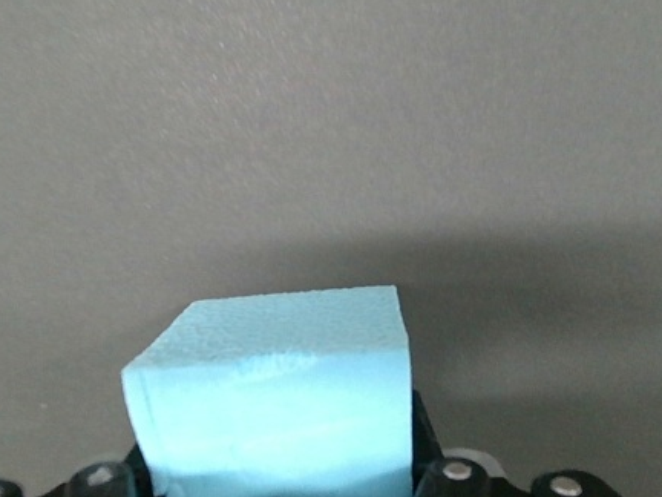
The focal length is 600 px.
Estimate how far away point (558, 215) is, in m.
0.170
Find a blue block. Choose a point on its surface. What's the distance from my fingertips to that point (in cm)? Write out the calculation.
Where the fingertips would meet: at (296, 446), depth: about 16.4 cm
Blue block: at (270, 399), depth: about 12.6 cm
Forward = object depth - fingertip depth = 12.6 - 16.4 = -3.8 cm
Right of the fingertips: about -0.3 cm
Down from the fingertips: about -2.4 cm
Straight-line distance = sqrt(forward^2 + right^2 + down^2) = sqrt((-3.8)^2 + (-0.3)^2 + (-2.4)^2) = 4.5 cm
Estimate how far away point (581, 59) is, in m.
0.166
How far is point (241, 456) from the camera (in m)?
0.127
